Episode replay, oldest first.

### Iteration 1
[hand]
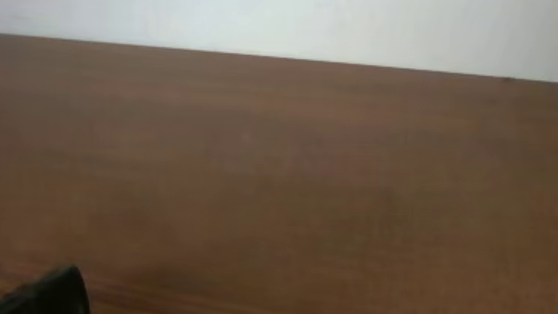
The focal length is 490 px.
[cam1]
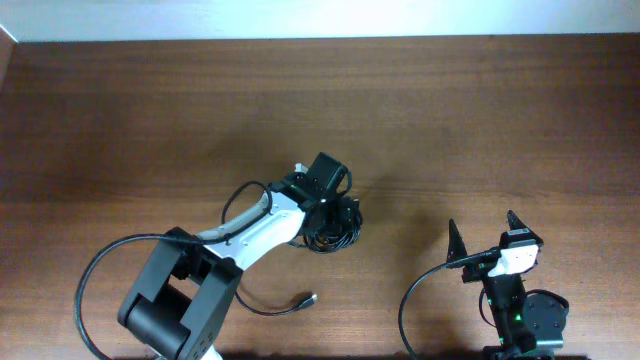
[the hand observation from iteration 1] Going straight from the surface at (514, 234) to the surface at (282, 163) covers 19.7 cm.

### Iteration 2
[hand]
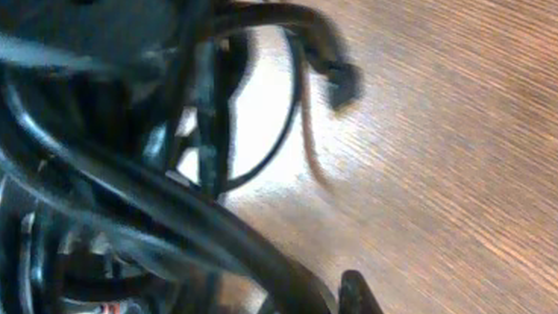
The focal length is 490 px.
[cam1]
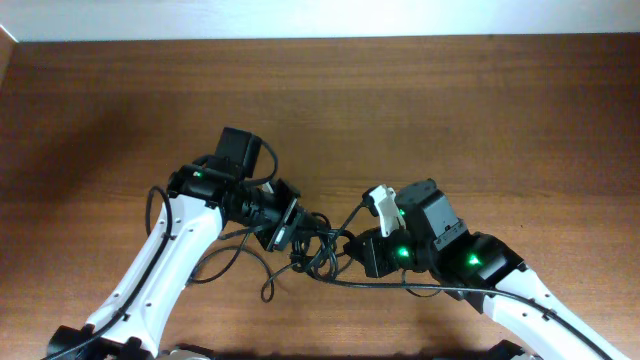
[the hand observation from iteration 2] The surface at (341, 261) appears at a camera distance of 28.1 cm.
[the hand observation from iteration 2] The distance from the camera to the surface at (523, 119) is 21.4 cm.
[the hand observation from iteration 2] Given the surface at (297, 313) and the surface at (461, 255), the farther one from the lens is the surface at (461, 255).
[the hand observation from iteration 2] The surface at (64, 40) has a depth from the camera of 8.1 cm.
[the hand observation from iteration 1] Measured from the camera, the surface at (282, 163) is 43.8 cm away.
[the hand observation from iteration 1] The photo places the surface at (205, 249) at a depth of 35.4 cm.
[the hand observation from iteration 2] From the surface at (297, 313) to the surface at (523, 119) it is 17.9 cm.
